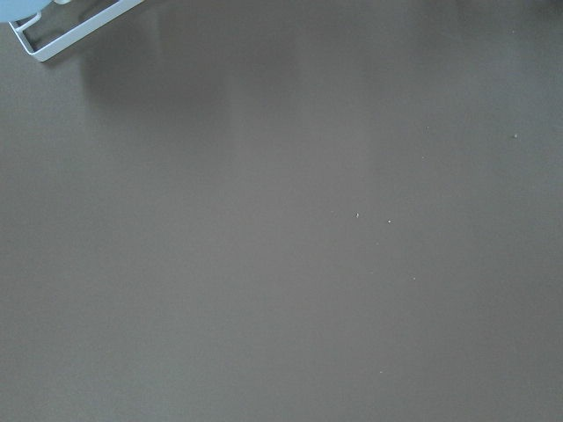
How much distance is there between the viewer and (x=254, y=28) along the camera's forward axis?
34.7 centimetres

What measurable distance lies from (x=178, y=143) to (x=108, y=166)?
0.06 m

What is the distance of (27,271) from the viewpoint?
1.101 ft

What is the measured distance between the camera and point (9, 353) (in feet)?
1.09

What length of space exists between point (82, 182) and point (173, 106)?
9.8 cm

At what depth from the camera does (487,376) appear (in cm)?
33.8

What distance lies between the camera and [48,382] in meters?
0.33

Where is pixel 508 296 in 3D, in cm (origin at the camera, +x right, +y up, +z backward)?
(19.0, -7.0, -34.1)

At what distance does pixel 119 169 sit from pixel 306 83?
0.565 ft

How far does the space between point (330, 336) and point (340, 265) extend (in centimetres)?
5.8

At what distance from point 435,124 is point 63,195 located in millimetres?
316

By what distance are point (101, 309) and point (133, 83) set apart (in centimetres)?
18.9

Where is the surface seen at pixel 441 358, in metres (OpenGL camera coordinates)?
(0.132, -0.120, -0.338)

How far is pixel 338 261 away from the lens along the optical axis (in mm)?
340

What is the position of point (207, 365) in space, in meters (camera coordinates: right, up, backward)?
(-0.061, -0.124, -0.335)

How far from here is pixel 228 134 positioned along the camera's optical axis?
0.34 meters

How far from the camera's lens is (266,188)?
34.2 centimetres

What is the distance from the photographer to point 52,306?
33.5cm
